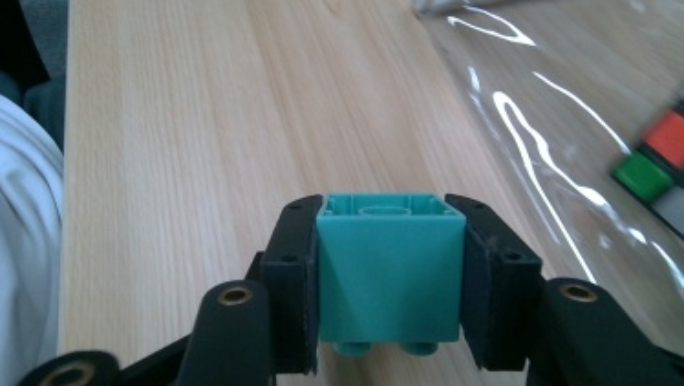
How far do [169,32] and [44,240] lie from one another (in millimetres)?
110

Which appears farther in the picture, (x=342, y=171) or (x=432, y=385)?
(x=342, y=171)

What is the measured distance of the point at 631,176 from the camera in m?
0.143

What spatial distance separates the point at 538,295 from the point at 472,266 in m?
0.013

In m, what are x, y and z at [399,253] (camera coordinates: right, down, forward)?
(0.012, 0.012, 0.079)

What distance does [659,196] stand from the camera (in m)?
0.137

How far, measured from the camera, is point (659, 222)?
0.464ft

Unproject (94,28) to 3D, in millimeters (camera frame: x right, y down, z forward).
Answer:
(-116, -77, 189)

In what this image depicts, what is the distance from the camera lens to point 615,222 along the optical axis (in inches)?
5.57

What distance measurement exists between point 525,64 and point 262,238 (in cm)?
14.1

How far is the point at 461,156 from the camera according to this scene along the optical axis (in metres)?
0.155

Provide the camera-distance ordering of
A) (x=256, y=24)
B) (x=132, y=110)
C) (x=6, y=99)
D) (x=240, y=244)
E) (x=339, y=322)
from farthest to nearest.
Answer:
(x=6, y=99), (x=256, y=24), (x=132, y=110), (x=240, y=244), (x=339, y=322)

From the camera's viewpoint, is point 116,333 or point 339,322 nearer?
point 339,322

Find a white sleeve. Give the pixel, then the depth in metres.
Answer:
(10,227), 0.171 metres

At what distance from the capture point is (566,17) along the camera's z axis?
0.652ft

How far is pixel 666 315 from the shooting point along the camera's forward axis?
0.410ft

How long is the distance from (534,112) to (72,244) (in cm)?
18.3

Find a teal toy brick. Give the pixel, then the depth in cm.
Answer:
[388,269], 8.0 cm

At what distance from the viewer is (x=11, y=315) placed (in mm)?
149
